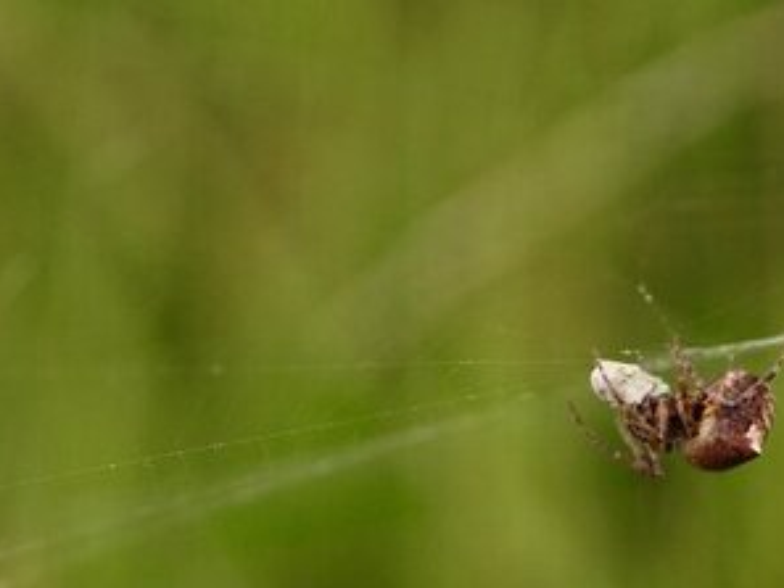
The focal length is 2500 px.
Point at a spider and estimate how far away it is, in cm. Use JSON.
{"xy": [685, 415], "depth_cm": 16.2}
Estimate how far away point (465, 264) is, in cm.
17.1
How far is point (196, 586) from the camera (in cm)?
16.3
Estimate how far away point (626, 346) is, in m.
0.17
